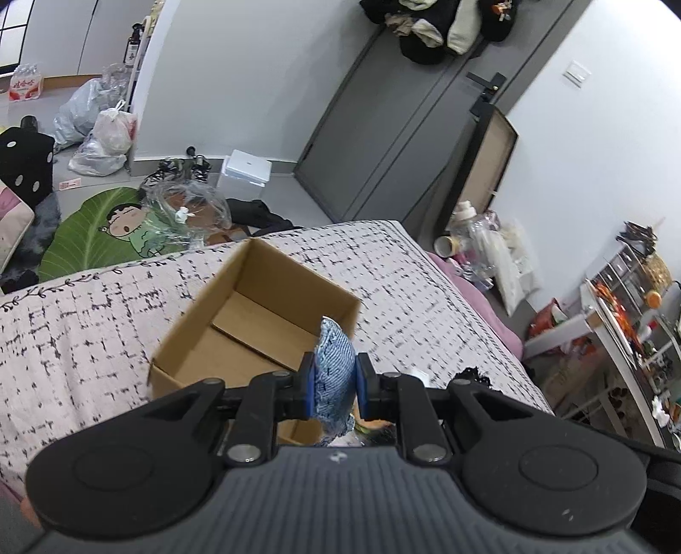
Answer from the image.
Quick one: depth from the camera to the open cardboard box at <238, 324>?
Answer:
38.1cm.
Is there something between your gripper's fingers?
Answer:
Yes, there is.
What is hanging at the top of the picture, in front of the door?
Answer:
Some caps or hats and pieces of clothing are hanging there.
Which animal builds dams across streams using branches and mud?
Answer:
A beaver.
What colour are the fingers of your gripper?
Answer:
My gripper's fingers are black.
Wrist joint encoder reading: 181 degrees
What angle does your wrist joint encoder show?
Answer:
My wrist joint encoder shows 181 degrees.
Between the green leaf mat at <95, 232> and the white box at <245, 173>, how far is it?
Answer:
65.7cm.
